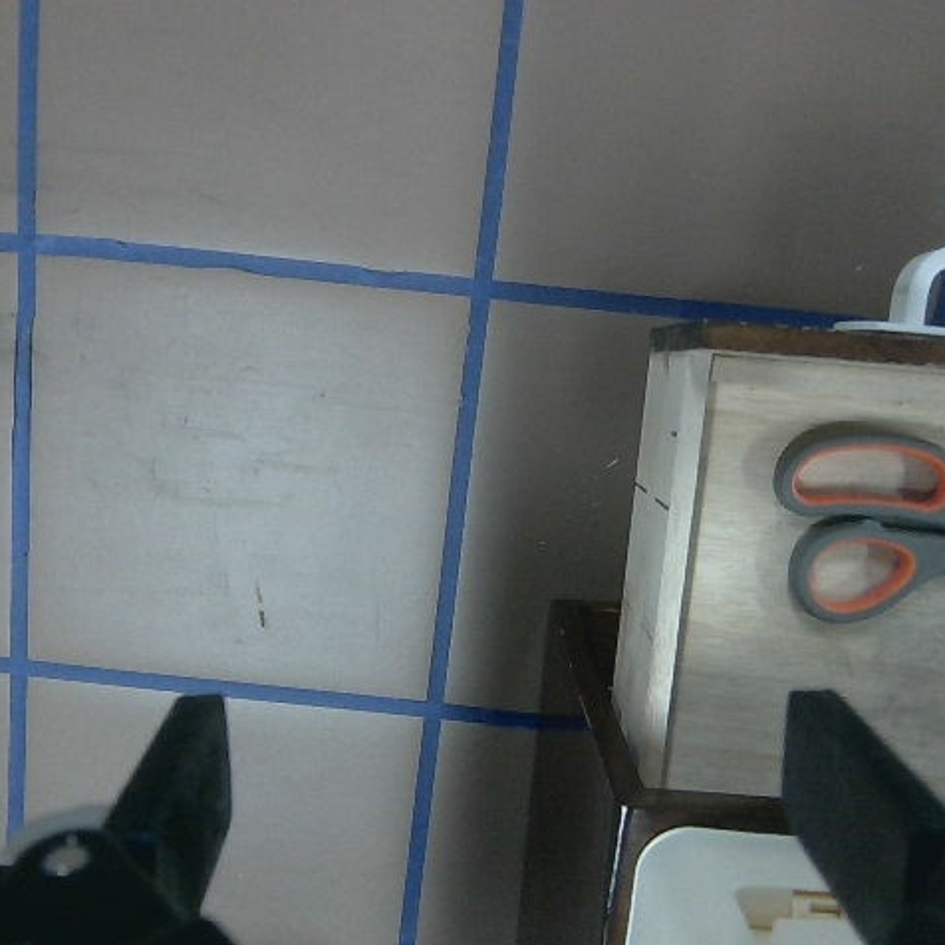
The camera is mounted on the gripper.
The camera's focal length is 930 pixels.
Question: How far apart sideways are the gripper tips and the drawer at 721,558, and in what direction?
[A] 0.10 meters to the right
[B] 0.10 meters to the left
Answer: A

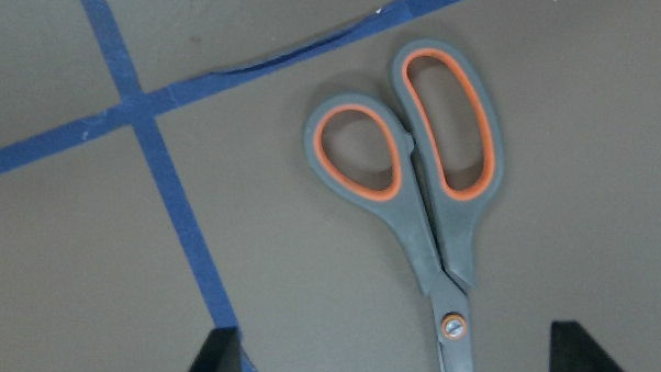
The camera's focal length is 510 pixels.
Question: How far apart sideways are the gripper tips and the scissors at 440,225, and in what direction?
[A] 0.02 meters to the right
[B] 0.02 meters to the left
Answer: A

